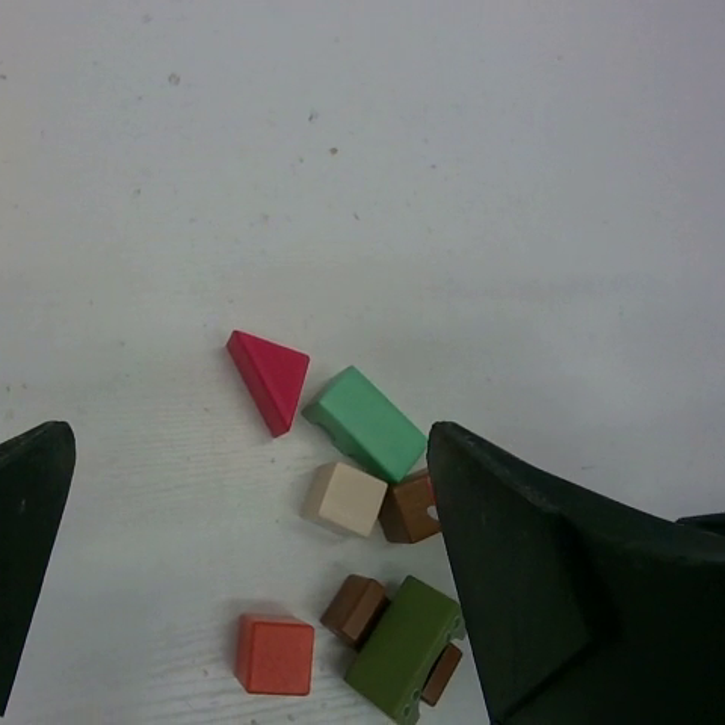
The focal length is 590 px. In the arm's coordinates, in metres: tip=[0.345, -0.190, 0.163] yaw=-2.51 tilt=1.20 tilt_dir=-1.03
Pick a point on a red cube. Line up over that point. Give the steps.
Red cube: at (275, 645)
Where the gripper would land: (185, 523)
Offset right in the picture ≈ 0.041 m
Offset up in the picture ≈ -0.056 m
Picture right, in the arm's axes = (cos(yaw), sin(yaw)) = (cos(-2.51), sin(-2.51)) = (-0.807, -0.590)
Picture up, in the arm's axes = (-sin(yaw), cos(yaw)) = (0.590, -0.807)
Move = offset right * picture right + offset up * picture up = 0.041 * (-0.807, -0.590) + (-0.056) * (0.590, -0.807) = (-0.066, 0.021) m
Target = tip + move = (0.345, -0.190) + (-0.066, 0.021) = (0.279, -0.169) m
Length of the move = sqrt((-0.066)^2 + 0.021^2) = 0.069 m
Already lined up (within 0.02 m)? 0.069 >= 0.02, so no
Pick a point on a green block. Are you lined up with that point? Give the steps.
Green block: at (363, 422)
Where the gripper would land: (185, 523)
Offset right in the picture ≈ 0.086 m
Offset up in the picture ≈ 0.050 m
Picture right, in the arm's axes = (cos(yaw), sin(yaw)) = (cos(-2.51), sin(-2.51)) = (-0.807, -0.590)
Picture up, in the arm's axes = (-sin(yaw), cos(yaw)) = (0.590, -0.807)
Move = offset right * picture right + offset up * picture up = 0.086 * (-0.807, -0.590) + 0.050 * (0.590, -0.807) = (-0.040, -0.091) m
Target = tip + move = (0.345, -0.190) + (-0.040, -0.091) = (0.305, -0.281) m
Length of the move = sqrt((-0.040)^2 + (-0.091)^2) = 0.099 m
Lined up (within 0.02 m)? 0.099 >= 0.02, so no
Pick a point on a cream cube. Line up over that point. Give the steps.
Cream cube: at (346, 497)
Where the gripper would land: (185, 523)
Offset right in the picture ≈ 0.076 m
Offset up in the picture ≈ 0.011 m
Picture right, in the arm's axes = (cos(yaw), sin(yaw)) = (cos(-2.51), sin(-2.51)) = (-0.807, -0.590)
Picture up, in the arm's axes = (-sin(yaw), cos(yaw)) = (0.590, -0.807)
Move = offset right * picture right + offset up * picture up = 0.076 * (-0.807, -0.590) + 0.011 * (0.590, -0.807) = (-0.055, -0.054) m
Target = tip + move = (0.345, -0.190) + (-0.055, -0.054) = (0.290, -0.244) m
Length of the move = sqrt((-0.055)^2 + (-0.054)^2) = 0.077 m
Already lined up (within 0.02 m)? 0.077 >= 0.02, so no
